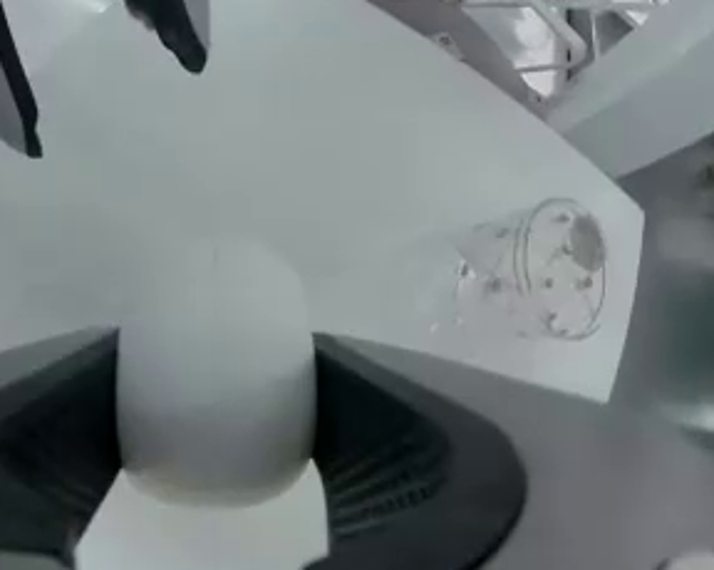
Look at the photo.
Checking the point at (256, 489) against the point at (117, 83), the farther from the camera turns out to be the point at (117, 83).
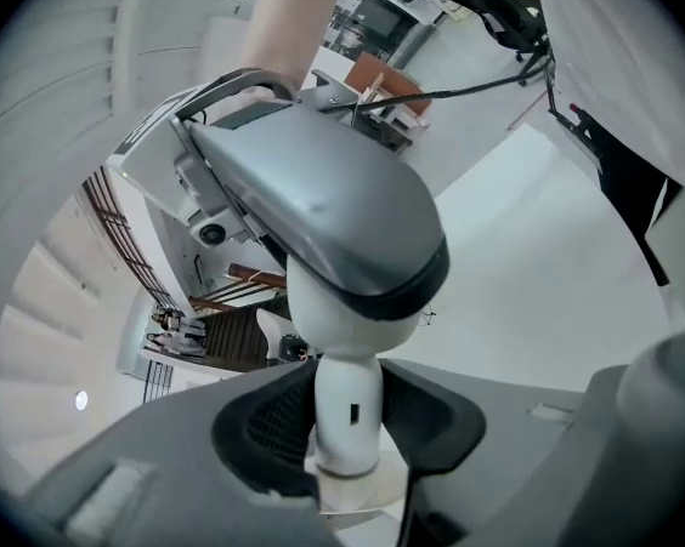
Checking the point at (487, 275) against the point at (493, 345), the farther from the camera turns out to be the point at (487, 275).
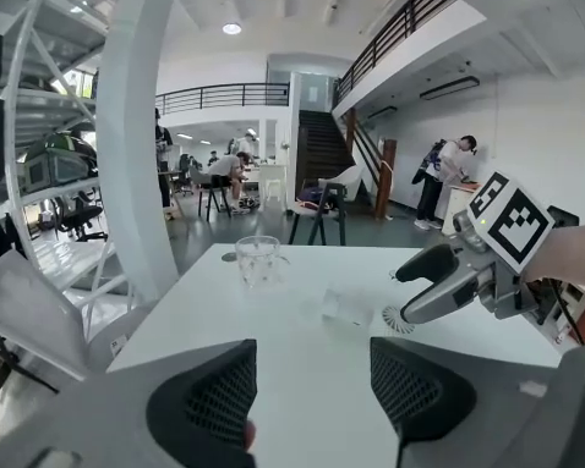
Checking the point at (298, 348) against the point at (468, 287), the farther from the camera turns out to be the point at (298, 348).
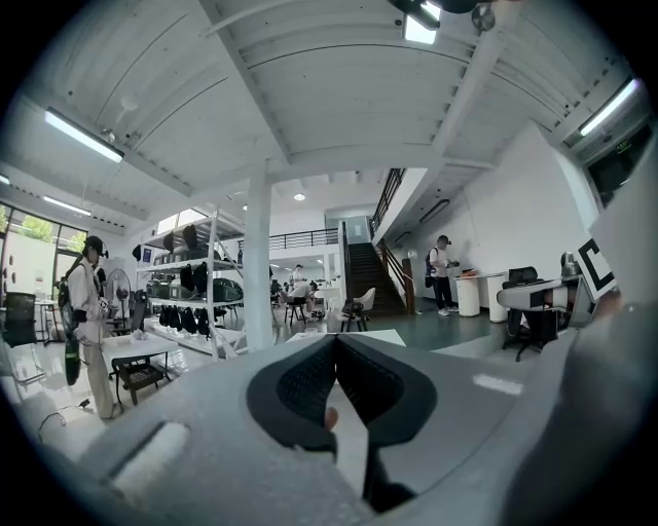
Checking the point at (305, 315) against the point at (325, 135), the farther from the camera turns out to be the point at (305, 315).
